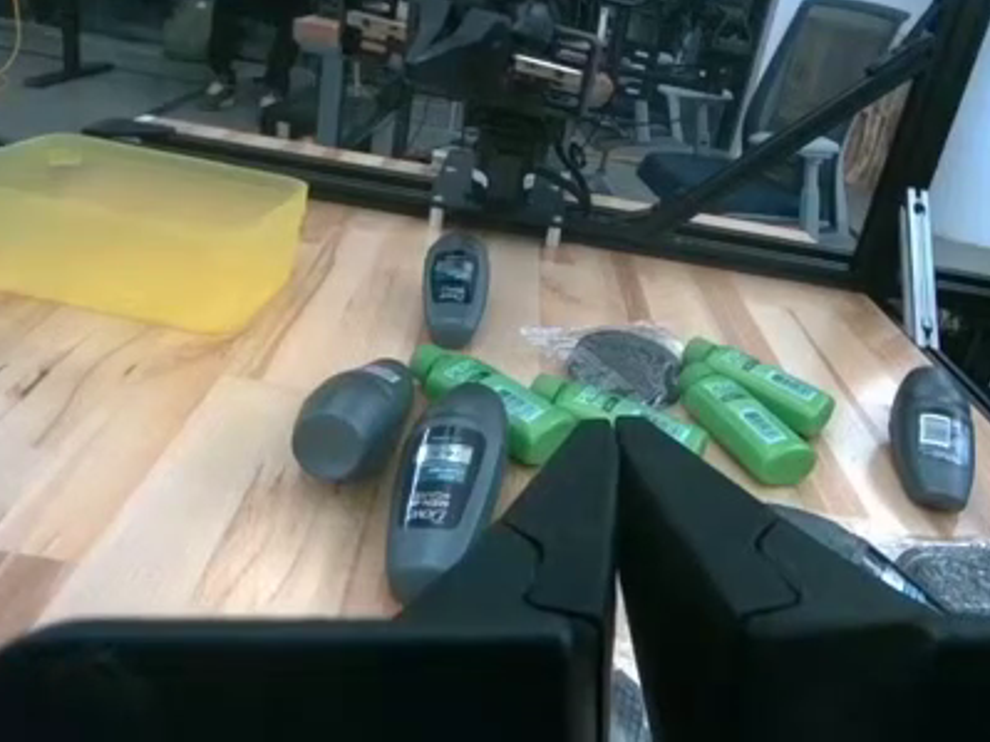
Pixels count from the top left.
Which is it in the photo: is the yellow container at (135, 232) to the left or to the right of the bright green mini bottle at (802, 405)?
left
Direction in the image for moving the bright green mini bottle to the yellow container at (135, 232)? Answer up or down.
up
